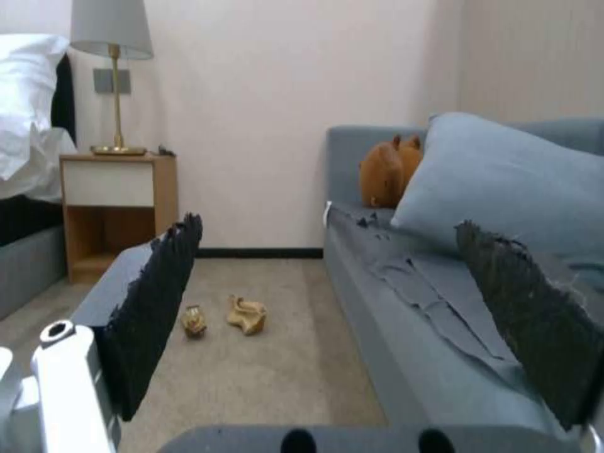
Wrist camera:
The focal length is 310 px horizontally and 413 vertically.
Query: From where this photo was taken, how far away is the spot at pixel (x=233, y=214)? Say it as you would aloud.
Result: One hundred seventy-four centimetres
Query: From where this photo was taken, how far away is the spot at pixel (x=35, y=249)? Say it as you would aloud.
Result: One hundred twenty-three centimetres
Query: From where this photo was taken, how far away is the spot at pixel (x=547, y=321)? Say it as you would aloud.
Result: Eight centimetres
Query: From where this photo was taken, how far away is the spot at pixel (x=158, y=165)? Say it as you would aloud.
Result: One hundred thirty-eight centimetres
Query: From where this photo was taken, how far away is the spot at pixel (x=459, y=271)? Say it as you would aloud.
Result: Sixty-three centimetres
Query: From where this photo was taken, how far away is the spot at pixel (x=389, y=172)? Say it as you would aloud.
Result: One hundred twenty-three centimetres
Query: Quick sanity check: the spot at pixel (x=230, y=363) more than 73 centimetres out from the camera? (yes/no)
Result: Yes
